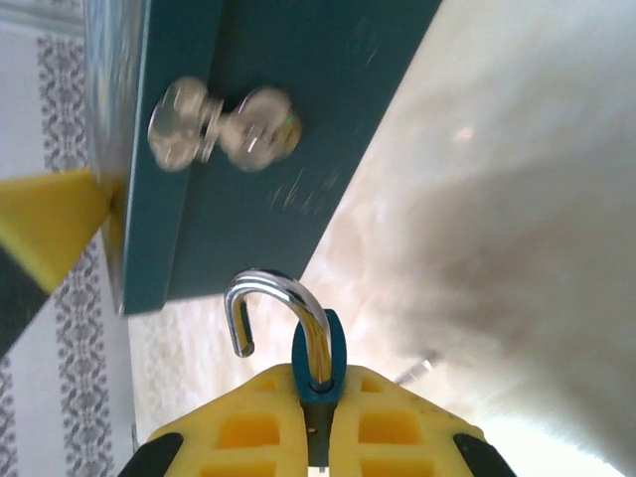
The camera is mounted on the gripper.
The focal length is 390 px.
The distance between the camera and the padlock near x=320, y=348 comes out to seven centimetres.
Relative to the camera, the shiny metal clasp near x=224, y=124 sits at a depth of ten centimetres.
In this image, the point at x=290, y=265 is behind the point at x=487, y=204 by roughly seven centimetres.
